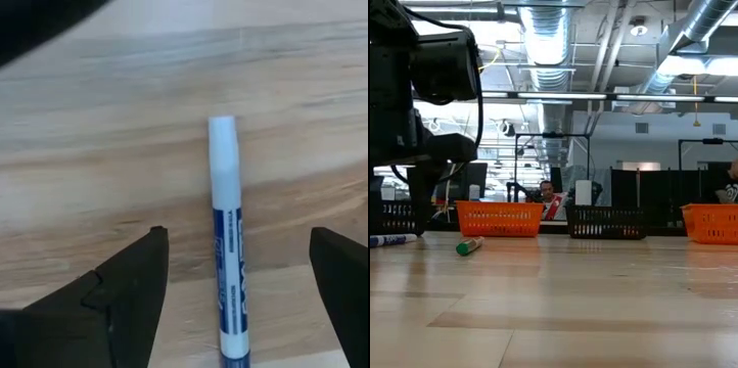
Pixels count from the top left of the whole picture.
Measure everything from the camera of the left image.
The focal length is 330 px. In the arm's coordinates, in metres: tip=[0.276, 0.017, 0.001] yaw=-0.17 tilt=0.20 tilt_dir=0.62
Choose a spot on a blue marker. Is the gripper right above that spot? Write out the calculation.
Blue marker: pixel (228, 296)
Where the gripper would land: (240, 240)
Error right in the picture ≈ -0.003 m
Error up in the picture ≈ -0.022 m
Picture right, in the arm's axes = (cos(yaw), sin(yaw)) = (cos(-0.17), sin(-0.17)) = (0.986, -0.169)
Picture up, in the arm's axes = (-sin(yaw), cos(yaw)) = (0.169, 0.986)
Move = error right × picture right + error up × picture up = -0.003 × (0.986, -0.169) + (-0.022) × (0.169, 0.986) = (-0.007, -0.021) m
Goal = tip + move = (0.276, 0.017) + (-0.007, -0.021) = (0.269, -0.004) m
Length of the move = √((-0.007)² + (-0.021)²) = 0.022 m
Lined up (within 0.02 m)? 0.022 ≥ 0.02, so no
